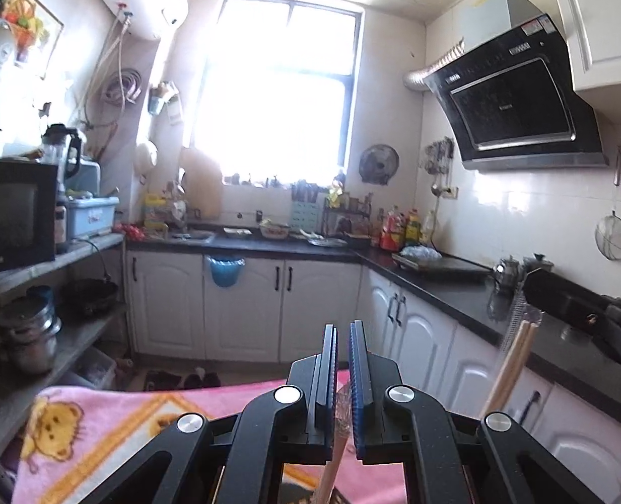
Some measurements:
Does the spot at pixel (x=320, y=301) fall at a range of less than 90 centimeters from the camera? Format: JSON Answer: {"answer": false}
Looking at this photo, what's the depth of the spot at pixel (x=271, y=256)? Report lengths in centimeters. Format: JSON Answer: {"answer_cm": 154.2}
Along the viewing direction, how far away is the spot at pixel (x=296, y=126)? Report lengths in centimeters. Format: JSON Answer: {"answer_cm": 211.4}
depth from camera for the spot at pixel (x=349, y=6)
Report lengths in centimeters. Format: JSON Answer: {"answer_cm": 194.4}
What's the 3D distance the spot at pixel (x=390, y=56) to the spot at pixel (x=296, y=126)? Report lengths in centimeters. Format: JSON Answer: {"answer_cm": 95.1}
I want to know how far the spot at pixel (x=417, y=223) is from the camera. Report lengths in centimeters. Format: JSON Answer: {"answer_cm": 191.9}
